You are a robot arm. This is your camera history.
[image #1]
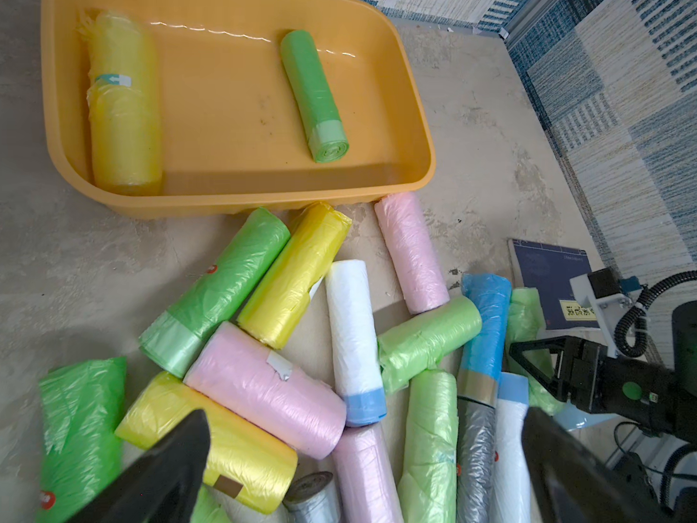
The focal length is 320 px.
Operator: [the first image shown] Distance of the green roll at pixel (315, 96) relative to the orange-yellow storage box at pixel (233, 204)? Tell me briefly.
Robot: It comes to 16.5 cm.
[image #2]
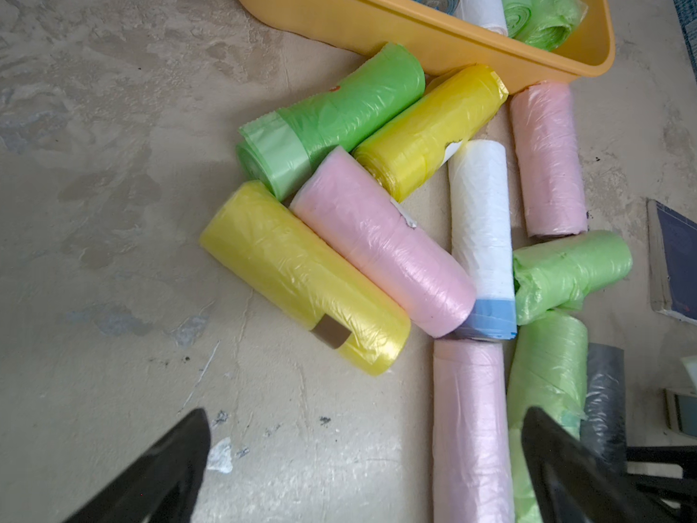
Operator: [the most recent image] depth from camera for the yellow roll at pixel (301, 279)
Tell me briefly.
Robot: I'd estimate 17.3 cm.
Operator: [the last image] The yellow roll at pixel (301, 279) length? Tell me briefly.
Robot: Best guess, 12.5 cm.
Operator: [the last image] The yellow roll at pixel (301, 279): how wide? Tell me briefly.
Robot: I'd estimate 4.3 cm.
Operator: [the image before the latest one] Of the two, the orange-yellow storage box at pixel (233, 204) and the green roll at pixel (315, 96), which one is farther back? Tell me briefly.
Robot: The green roll is deeper.
